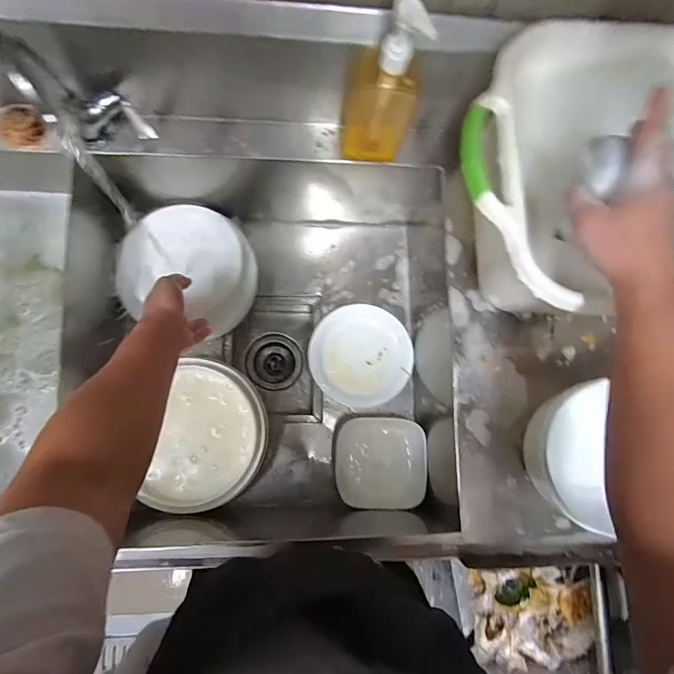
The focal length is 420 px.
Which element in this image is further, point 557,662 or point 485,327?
point 557,662

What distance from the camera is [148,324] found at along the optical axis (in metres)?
0.487

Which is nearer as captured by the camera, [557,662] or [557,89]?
[557,89]

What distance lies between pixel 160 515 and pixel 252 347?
35.3 centimetres

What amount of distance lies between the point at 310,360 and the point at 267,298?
179 millimetres

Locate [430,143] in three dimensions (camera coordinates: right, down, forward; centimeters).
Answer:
(14.6, -30.0, 67.3)

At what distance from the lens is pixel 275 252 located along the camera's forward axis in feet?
2.718

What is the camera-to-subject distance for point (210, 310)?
2.274 feet

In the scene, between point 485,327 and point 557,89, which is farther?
point 485,327

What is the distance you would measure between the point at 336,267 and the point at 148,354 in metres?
0.477

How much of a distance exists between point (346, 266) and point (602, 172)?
1.652 feet

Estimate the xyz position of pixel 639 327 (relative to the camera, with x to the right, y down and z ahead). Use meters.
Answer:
(0.259, -0.006, 0.361)

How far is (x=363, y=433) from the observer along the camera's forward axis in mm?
723

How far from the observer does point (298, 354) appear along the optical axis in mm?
860

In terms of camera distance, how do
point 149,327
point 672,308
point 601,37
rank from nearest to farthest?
point 672,308 → point 149,327 → point 601,37

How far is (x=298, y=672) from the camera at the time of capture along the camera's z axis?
215mm

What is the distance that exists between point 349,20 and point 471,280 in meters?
0.366

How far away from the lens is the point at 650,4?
539 millimetres

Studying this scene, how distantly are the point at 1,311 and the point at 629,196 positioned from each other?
0.843m

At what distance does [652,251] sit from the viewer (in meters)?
0.372

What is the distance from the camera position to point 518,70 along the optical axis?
1.648ft

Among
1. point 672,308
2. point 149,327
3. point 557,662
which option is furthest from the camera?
point 557,662

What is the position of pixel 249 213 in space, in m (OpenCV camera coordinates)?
(-0.165, -0.227, 0.789)
